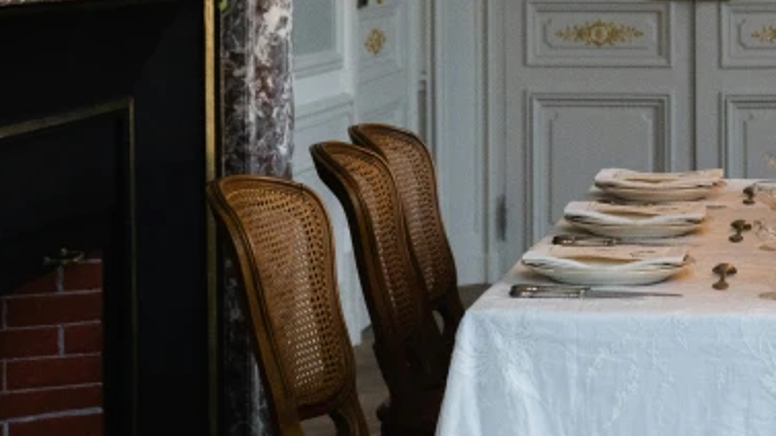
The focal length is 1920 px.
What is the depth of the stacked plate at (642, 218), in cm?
334.2
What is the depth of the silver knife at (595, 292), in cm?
275.0
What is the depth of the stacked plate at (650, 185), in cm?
385.5
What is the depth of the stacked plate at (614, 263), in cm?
280.7
